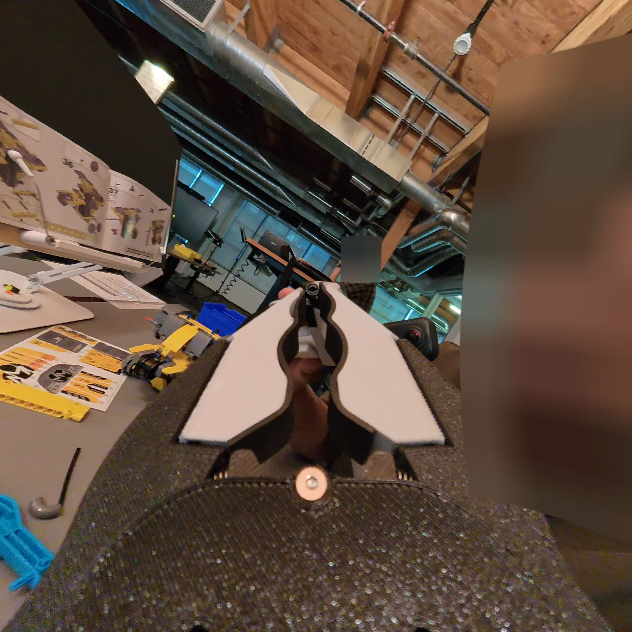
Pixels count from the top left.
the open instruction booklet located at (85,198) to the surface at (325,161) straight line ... 15.1 feet
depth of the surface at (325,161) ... 14.1 feet
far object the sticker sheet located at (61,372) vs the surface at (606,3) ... the surface at (606,3)
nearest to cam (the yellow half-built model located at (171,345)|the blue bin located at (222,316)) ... the yellow half-built model
